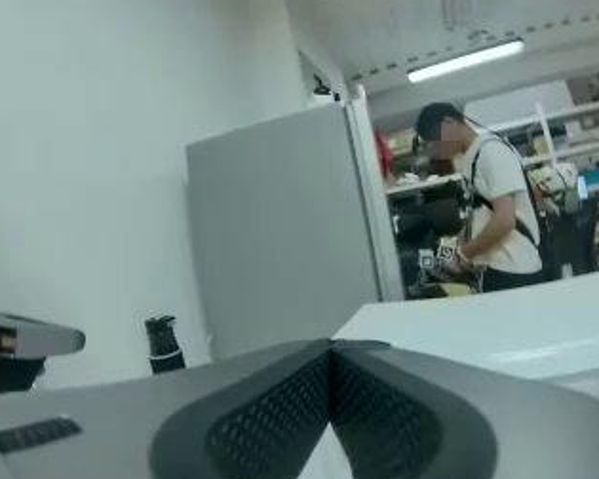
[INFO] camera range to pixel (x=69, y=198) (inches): 24.8
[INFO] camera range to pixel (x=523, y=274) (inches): 38.5
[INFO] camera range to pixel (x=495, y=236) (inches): 38.8
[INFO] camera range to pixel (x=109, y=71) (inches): 28.2
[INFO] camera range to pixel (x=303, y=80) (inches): 55.4
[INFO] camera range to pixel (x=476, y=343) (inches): 12.1
